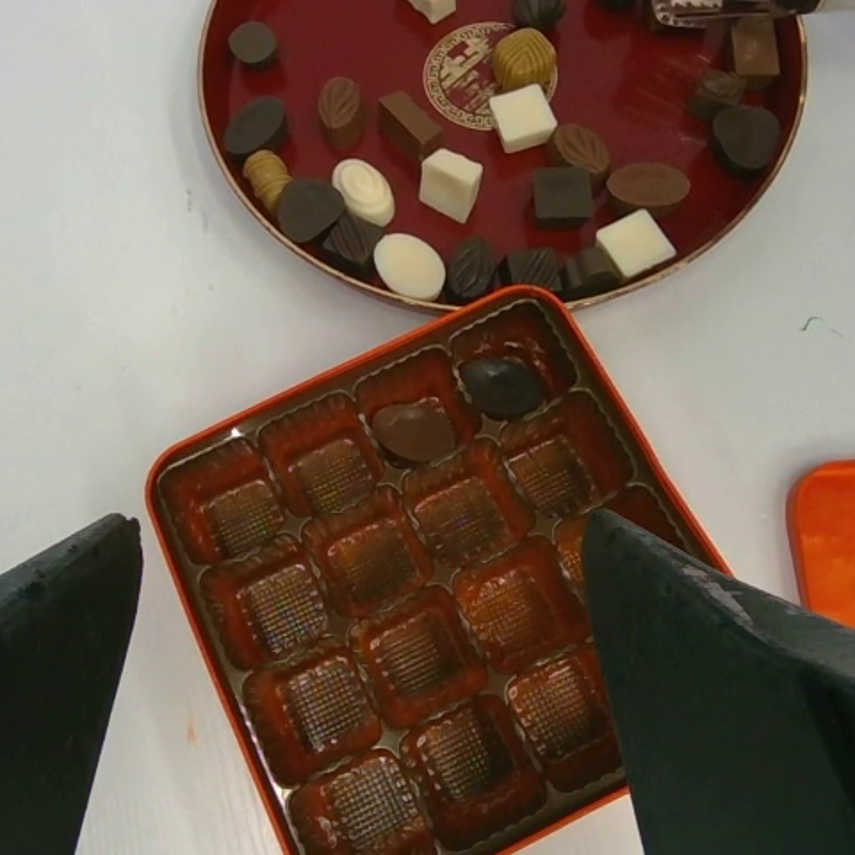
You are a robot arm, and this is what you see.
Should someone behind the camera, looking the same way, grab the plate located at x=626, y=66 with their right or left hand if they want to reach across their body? left
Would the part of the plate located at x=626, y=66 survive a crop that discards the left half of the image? yes
